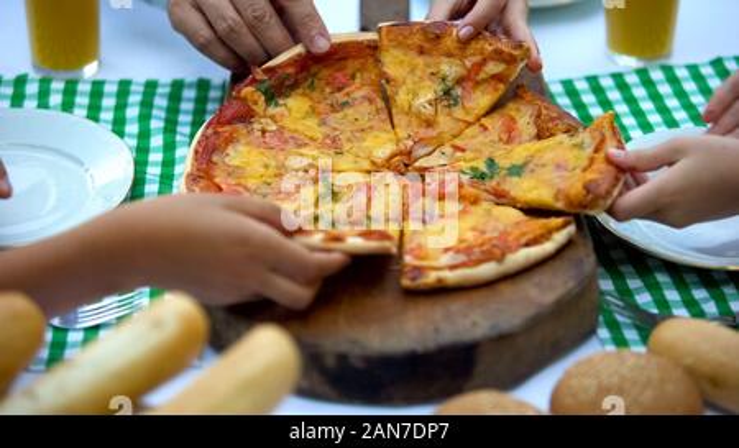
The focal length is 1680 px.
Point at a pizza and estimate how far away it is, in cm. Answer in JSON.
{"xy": [409, 155], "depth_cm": 134.1}
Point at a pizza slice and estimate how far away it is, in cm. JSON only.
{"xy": [478, 243], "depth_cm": 117.7}
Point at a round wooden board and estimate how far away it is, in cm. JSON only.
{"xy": [429, 329], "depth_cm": 110.2}
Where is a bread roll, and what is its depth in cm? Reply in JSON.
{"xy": [626, 386], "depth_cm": 100.9}
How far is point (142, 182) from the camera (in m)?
1.37
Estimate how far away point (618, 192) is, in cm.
121.0
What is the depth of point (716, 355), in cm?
104.0
